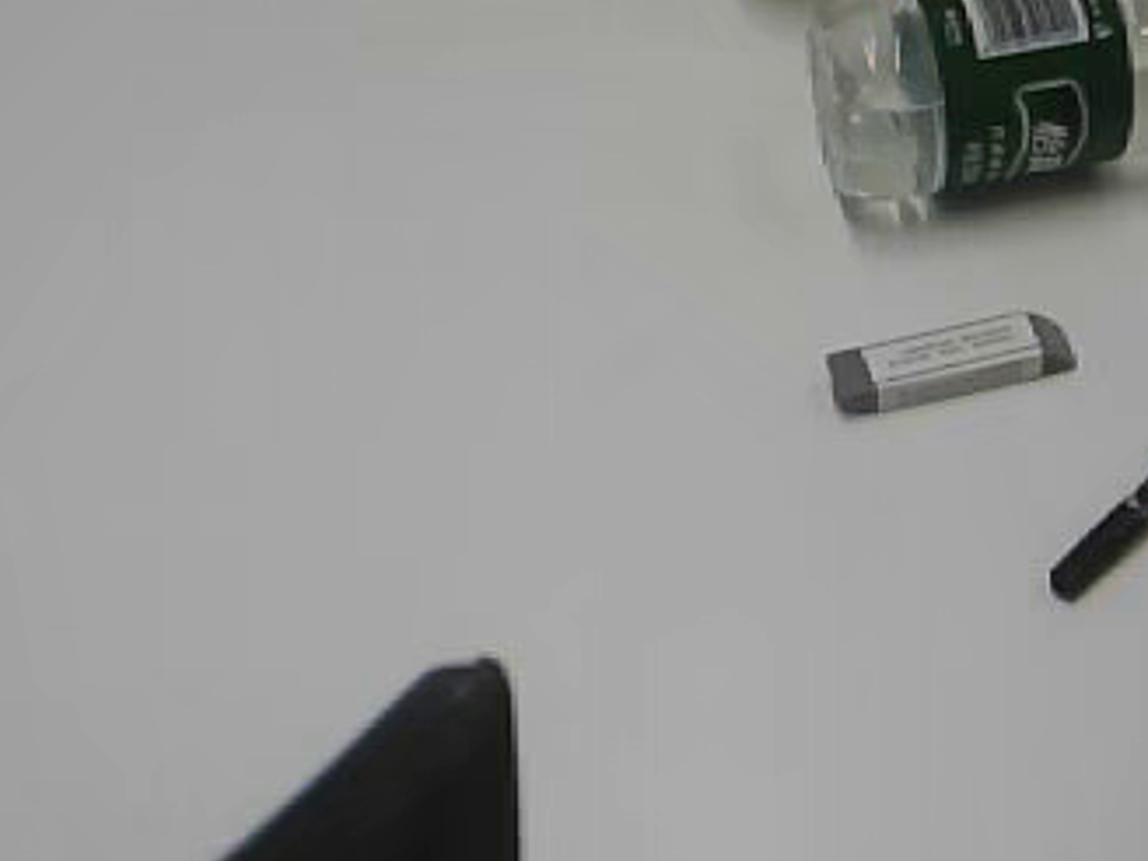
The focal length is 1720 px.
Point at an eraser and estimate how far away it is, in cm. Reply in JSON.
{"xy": [971, 355], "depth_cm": 44.7}
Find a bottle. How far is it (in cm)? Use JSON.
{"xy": [981, 82], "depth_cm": 45.7}
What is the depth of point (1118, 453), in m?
0.435
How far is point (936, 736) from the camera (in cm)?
38.5
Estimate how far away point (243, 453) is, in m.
0.443
